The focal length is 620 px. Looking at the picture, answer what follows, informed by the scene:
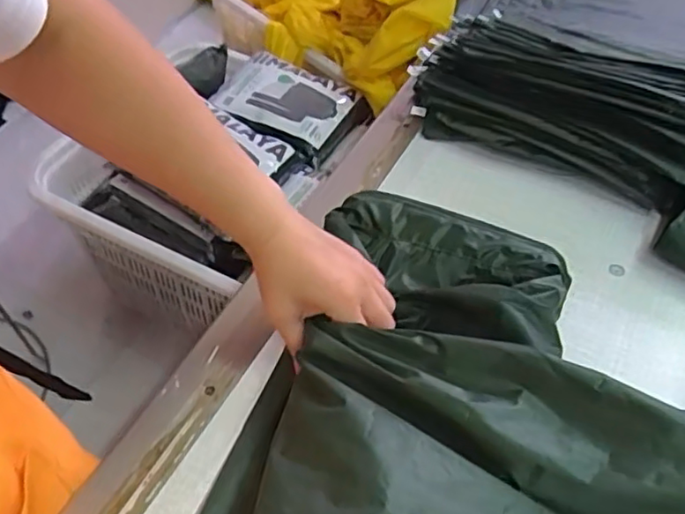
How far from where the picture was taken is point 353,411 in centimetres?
36.9

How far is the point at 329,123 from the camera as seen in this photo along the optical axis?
1.231 metres

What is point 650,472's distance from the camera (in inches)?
13.48

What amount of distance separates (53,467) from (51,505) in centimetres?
2.6

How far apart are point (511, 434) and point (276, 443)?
0.144 m

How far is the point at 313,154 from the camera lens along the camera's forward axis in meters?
1.202

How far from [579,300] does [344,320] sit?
231 mm

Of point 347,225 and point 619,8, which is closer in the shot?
point 347,225

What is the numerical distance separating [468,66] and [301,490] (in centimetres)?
47.0

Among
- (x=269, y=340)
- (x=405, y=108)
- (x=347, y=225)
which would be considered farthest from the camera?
(x=405, y=108)

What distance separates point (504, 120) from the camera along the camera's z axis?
63.5 centimetres

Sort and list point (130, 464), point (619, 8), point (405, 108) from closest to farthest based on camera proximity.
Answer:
point (130, 464) → point (405, 108) → point (619, 8)

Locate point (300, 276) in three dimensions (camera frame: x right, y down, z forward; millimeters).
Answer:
(-29, 14, 427)

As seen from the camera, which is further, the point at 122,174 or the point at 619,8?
the point at 122,174

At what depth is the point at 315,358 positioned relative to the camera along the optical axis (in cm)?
41.1

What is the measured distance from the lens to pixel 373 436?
35.5 cm

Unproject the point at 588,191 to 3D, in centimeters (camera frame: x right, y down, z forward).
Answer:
(24.2, -6.4, 61.3)

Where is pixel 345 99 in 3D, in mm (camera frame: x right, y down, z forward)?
(5, -319, 1261)

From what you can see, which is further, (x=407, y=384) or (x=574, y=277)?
(x=574, y=277)

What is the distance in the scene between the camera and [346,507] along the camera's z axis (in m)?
0.331

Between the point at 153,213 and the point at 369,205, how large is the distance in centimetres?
73.2

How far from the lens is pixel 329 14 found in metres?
1.548

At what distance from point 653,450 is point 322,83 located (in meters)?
1.072
